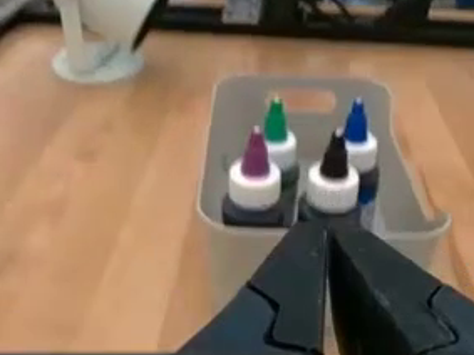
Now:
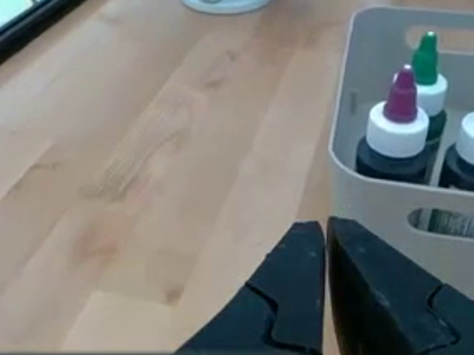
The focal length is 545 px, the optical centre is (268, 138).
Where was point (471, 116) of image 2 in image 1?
[316, 168]
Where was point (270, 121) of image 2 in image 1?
[147, 185]
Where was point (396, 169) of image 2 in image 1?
[258, 219]
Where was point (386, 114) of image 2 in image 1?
[243, 172]
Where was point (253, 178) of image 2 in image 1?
[133, 241]
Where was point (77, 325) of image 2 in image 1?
out of view
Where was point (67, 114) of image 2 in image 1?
out of view
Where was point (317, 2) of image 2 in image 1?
[187, 69]
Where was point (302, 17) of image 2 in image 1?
[173, 84]
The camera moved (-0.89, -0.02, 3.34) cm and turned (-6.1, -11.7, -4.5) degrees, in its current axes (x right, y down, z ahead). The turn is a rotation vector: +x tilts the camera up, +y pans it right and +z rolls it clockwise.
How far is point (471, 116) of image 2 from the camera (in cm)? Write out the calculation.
Match in image 1: (316, 168)
Lens distortion: small
With the camera's turn undone = (316, 168) rotated by (6.1, 11.7, 4.5) degrees = (431, 118)
Shift in x = 431 - 471 = -40 px
Pixels from centre = 431 - 268 = 163 px
Depth = (focal length * move right - pixels from centre * move ahead) / shift = (545 * (-0.89) - 163 * 3.34) / (-40) = (-485.05 - 544.42) / (-40) = -1029.47 / (-40) = 25.7 cm
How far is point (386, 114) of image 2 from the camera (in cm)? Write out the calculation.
Match in image 1: (243, 172)
Lens distortion: small
With the camera's turn undone = (243, 172) rotated by (6.1, 11.7, 4.5) degrees = (355, 116)
Shift in x = 355 - 386 = -31 px
Pixels from centre = 355 - 268 = 87 px
Depth = (focal length * move right - pixels from centre * move ahead) / shift = (545 * (-0.89) - 87 * 3.34) / (-31) = (-485.05 - 290.58) / (-31) = -775.63 / (-31) = 25.0 cm
